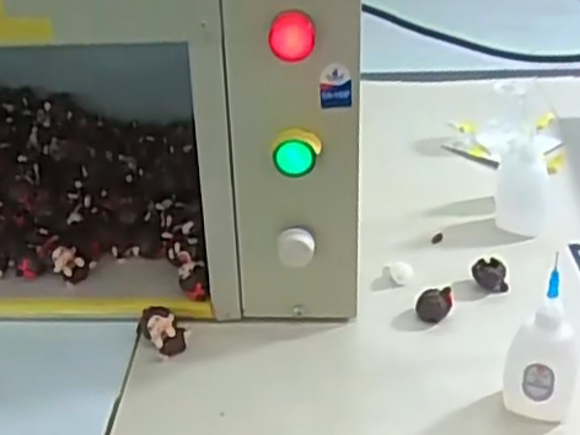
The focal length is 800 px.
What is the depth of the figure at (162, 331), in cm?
57.9
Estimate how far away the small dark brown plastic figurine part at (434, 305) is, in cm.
59.7
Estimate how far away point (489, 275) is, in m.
0.614
